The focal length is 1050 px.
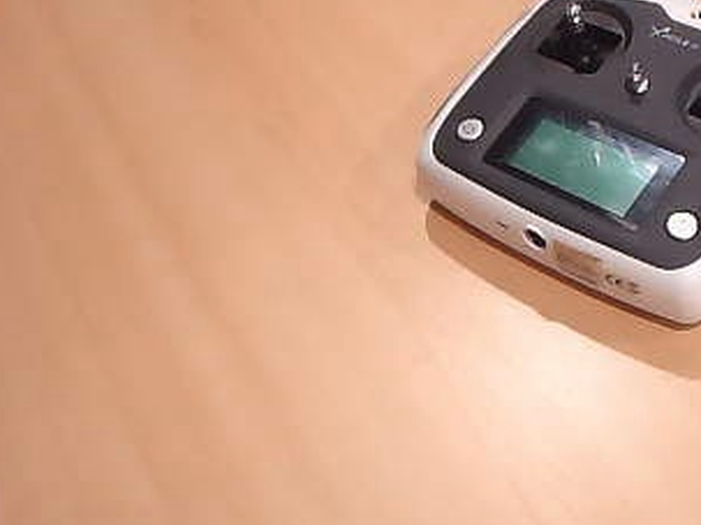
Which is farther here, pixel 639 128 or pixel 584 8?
pixel 584 8

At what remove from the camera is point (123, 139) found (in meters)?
0.623

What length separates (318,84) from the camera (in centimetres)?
61.9

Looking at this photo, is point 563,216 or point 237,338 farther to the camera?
point 237,338

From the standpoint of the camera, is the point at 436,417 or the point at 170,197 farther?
the point at 170,197

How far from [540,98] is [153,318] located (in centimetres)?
21.6

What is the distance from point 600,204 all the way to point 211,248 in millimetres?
206

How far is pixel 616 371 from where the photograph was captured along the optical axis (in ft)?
1.474

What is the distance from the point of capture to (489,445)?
1.447 ft

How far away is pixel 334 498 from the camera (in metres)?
0.444

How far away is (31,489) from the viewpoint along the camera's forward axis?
483mm

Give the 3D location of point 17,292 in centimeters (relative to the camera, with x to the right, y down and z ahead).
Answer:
(-16.7, 1.6, 56.5)

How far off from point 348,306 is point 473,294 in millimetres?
60

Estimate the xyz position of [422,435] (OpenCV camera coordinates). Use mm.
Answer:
(31, 75, 452)

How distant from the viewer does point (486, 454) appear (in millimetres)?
439

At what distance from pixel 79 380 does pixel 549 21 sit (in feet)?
0.941

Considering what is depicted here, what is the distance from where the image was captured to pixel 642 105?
476mm
